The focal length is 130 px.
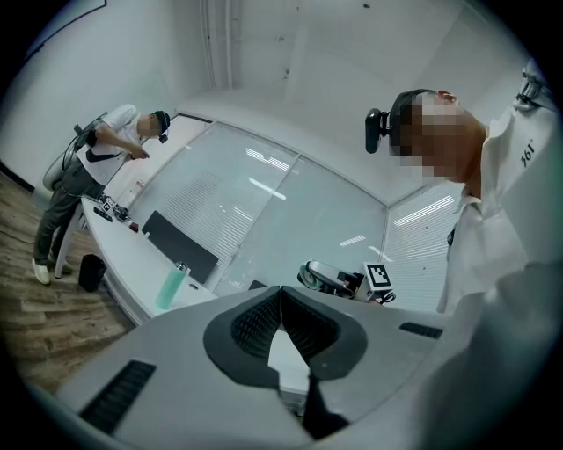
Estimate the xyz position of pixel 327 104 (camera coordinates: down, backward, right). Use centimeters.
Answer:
(-191.6, -166.5, 76.8)

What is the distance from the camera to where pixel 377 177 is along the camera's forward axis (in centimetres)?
153.8

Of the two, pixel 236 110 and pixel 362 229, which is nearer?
pixel 362 229

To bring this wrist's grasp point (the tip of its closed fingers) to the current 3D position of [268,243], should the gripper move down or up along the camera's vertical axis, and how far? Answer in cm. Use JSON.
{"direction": "down", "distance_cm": 12.7}

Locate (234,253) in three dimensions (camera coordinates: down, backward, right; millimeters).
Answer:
(252, -1010, -364)

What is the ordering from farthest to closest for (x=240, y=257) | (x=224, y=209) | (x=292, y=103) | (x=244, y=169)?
(x=292, y=103) → (x=244, y=169) → (x=224, y=209) → (x=240, y=257)

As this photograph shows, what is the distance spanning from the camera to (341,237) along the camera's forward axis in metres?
1.185

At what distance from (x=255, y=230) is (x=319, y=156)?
118.2 centimetres

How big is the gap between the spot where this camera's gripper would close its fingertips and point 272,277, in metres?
0.961

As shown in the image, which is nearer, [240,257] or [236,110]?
[240,257]

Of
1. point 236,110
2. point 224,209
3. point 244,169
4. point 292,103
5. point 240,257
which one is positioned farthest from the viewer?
point 292,103

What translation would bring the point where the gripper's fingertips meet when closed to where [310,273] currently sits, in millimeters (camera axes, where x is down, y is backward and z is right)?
(50, -141, 51)

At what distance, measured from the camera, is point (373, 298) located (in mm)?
210

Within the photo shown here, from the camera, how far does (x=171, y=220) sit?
101.5 cm

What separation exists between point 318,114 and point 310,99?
1.192 feet

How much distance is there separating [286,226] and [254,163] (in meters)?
0.763

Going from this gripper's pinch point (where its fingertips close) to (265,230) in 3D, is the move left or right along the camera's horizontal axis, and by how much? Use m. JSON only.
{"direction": "left", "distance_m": 0.135}

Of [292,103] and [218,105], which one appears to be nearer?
[218,105]

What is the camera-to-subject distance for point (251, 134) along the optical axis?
4.914 feet

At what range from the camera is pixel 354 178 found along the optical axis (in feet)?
4.774

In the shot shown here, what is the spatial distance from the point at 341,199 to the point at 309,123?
1341mm

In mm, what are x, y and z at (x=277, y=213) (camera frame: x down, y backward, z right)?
(-79, -1178, -25)

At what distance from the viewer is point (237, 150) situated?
1.382 meters

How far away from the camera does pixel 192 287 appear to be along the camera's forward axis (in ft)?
2.426

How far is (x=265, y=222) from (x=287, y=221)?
194mm

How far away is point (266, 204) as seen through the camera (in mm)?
1194

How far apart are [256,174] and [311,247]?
89.0 centimetres
